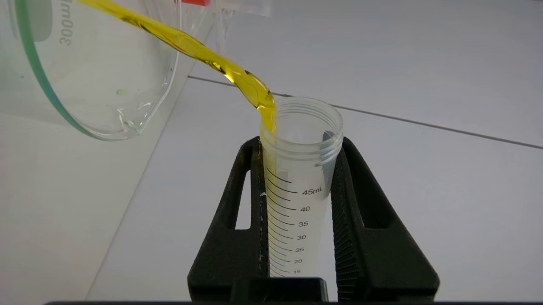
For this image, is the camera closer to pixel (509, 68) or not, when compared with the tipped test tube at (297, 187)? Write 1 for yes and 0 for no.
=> 0
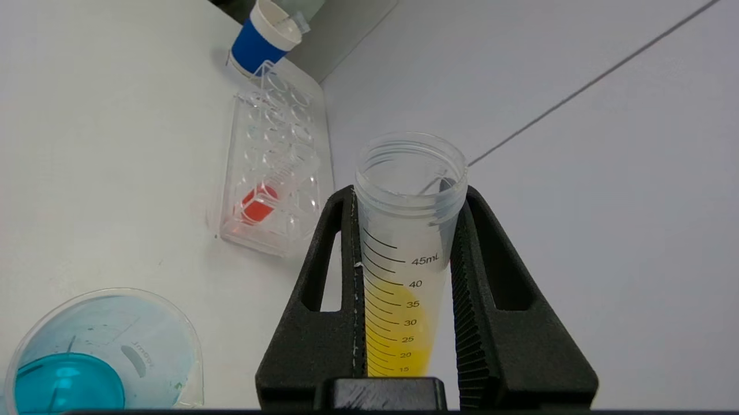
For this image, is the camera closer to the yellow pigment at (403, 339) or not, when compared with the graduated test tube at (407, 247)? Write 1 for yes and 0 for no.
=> 0
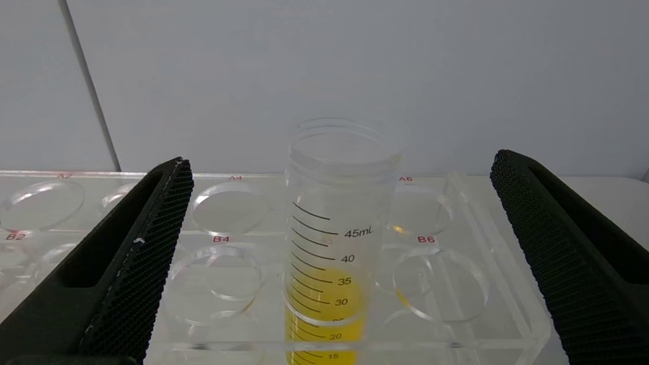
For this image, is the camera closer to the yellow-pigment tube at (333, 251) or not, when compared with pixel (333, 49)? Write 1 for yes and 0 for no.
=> 1
